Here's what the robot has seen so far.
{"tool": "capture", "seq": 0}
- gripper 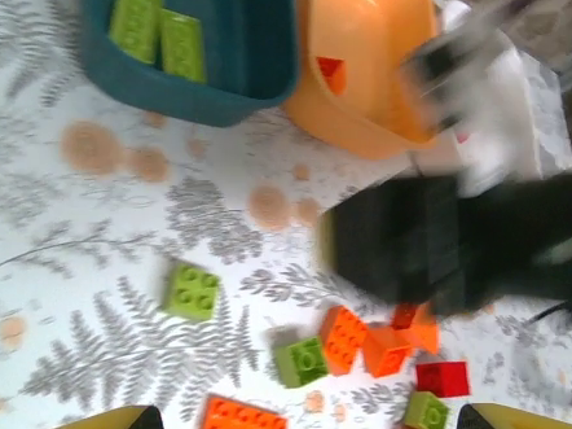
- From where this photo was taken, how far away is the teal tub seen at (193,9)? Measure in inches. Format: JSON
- {"estimate_in": 16.9}
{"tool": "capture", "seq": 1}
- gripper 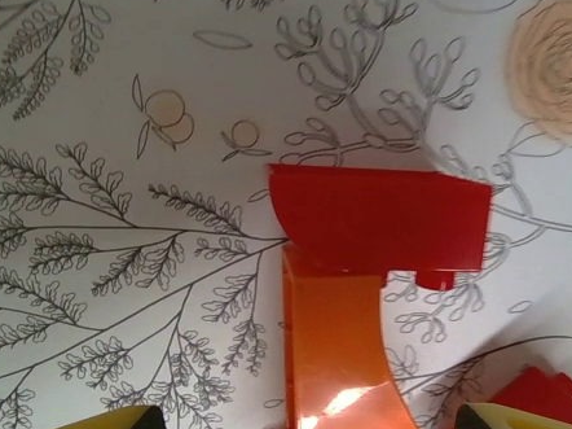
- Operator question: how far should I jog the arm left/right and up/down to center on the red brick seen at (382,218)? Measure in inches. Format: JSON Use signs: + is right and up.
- {"right_in": 0.6, "up_in": 1.2}
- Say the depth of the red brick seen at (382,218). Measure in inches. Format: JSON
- {"estimate_in": 4.1}
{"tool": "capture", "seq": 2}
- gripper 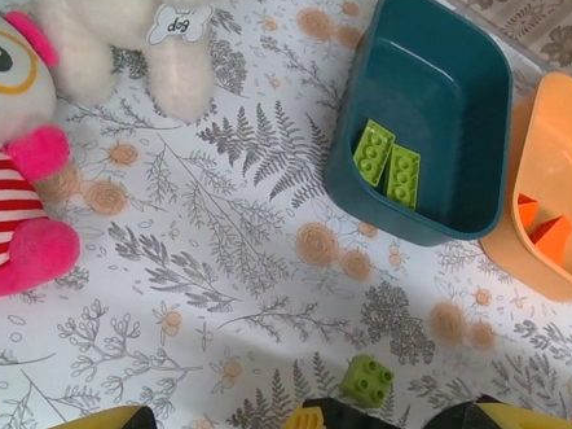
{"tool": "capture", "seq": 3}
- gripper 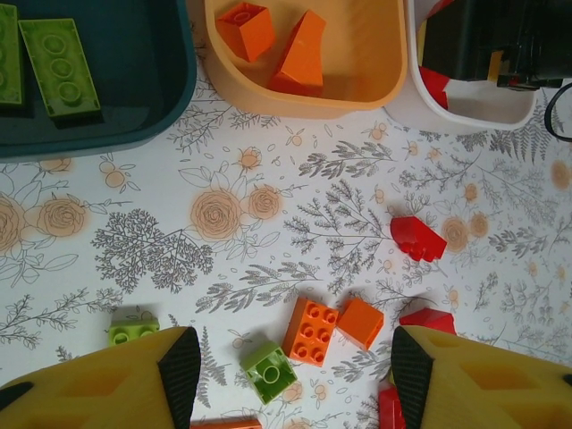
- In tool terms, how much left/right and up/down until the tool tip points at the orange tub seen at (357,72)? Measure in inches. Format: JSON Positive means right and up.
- {"right_in": 2.4, "up_in": 2.0}
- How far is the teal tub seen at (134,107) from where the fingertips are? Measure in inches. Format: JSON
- {"estimate_in": 9.0}
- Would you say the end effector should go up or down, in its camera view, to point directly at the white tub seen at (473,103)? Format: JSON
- {"estimate": "up"}
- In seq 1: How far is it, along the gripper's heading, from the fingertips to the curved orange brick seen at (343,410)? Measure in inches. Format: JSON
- {"estimate_in": 0.6}
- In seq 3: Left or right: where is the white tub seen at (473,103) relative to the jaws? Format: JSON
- {"estimate": "right"}
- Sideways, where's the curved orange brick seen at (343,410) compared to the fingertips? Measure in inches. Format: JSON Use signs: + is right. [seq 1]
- {"right_in": 0.3}
